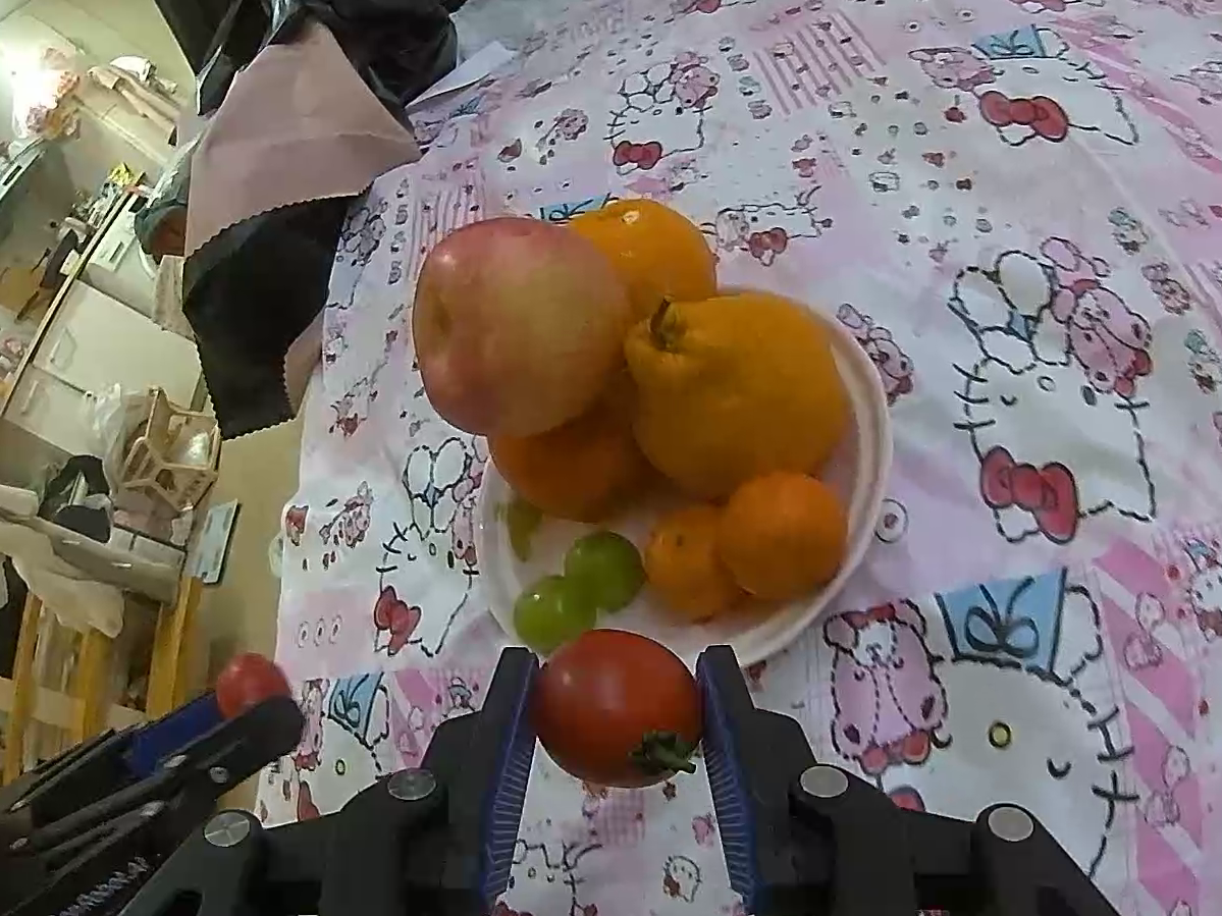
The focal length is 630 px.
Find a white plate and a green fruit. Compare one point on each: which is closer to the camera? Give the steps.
White plate: at (859, 466), depth ≈ 23.0 cm
Green fruit: at (599, 561), depth ≈ 26.6 cm
Depths: 23.0 < 26.6
Answer: white plate
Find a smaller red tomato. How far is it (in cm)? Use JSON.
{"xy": [617, 700], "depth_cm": 10.7}
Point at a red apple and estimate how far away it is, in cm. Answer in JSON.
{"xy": [520, 323], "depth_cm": 18.7}
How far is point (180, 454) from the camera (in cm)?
183.7
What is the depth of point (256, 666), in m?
0.183
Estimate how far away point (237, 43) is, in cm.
69.2
